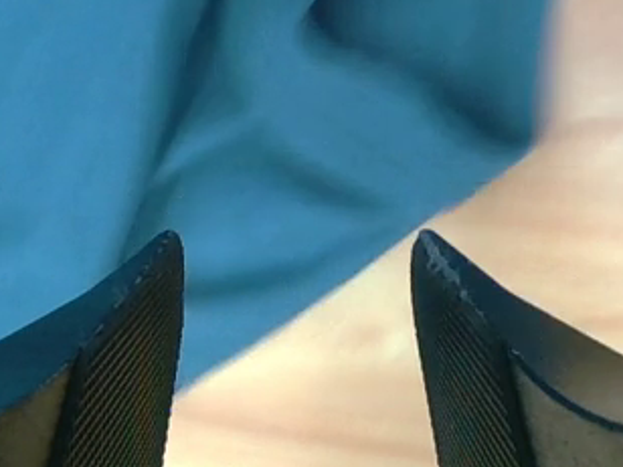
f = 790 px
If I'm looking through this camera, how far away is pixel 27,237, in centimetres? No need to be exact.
29 centimetres
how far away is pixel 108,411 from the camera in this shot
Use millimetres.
93 millimetres
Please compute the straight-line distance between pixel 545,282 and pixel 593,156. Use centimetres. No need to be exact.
4 centimetres
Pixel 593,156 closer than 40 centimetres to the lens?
yes
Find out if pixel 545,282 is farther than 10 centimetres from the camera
yes
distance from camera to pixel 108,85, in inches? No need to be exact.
10 inches
